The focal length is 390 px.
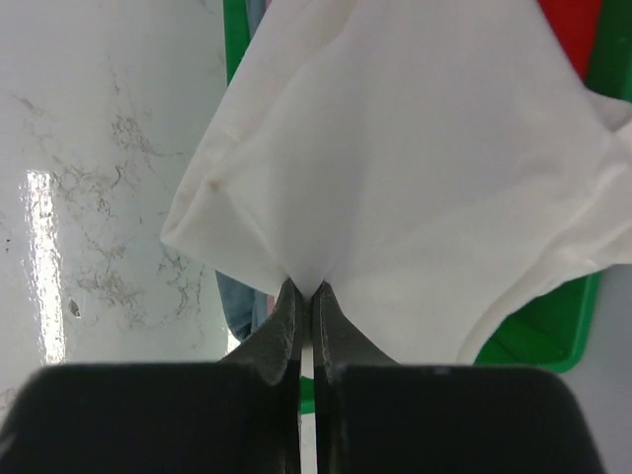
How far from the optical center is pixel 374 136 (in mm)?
191

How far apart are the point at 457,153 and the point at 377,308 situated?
3.81 inches

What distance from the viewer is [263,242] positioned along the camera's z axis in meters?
0.16

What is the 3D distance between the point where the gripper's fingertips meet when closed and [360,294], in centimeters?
4.5

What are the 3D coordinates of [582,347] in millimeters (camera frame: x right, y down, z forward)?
(196, 80, 280)

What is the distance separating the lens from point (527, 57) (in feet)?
0.69

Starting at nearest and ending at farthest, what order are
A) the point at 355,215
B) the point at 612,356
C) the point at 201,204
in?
the point at 201,204 < the point at 355,215 < the point at 612,356

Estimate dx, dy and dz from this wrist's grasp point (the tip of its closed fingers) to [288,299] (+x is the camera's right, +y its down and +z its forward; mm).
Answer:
(-6, -1, -26)

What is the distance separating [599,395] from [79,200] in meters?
0.38

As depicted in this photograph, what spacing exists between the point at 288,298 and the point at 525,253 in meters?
0.18

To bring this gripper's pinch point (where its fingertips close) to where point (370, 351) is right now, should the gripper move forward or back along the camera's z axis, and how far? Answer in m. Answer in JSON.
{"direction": "back", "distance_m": 0.065}

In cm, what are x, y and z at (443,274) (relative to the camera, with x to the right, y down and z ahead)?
(7.3, 2.0, 21.8)

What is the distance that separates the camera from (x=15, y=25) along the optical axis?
20.9cm

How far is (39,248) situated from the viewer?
24.2 cm

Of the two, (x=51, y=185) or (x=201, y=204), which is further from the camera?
(x=51, y=185)

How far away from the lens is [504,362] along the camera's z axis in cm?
28.7

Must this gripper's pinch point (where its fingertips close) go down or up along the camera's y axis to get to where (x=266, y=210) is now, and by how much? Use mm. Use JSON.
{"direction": "up", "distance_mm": 32}

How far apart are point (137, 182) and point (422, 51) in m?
0.18

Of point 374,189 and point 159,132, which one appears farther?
point 159,132

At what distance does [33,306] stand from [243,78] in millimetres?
208

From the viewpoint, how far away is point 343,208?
177mm

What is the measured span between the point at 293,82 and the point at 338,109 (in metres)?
0.02

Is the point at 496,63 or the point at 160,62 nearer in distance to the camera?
the point at 496,63

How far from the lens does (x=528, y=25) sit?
0.21 m

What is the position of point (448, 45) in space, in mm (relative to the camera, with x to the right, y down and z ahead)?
(70, -100, 199)

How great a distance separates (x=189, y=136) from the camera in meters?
0.24

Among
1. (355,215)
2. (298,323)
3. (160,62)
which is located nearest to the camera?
(298,323)
